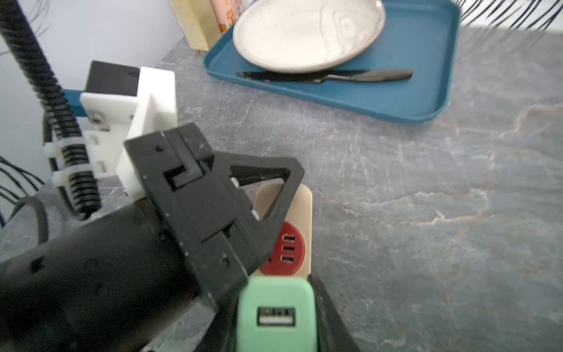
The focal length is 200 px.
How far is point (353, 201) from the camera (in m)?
0.175
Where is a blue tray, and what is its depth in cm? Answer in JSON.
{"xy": [415, 43], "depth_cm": 24.9}
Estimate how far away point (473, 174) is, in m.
0.170
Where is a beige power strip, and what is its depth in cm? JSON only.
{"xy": [300, 213], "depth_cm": 14.8}
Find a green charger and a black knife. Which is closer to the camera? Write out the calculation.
Green charger: at (276, 320), depth: about 6.6 cm
Black knife: at (341, 75), depth: about 23.8 cm
Compare the depths: 6.6 < 23.8
Closer to the camera: green charger
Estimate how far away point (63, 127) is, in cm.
8.7
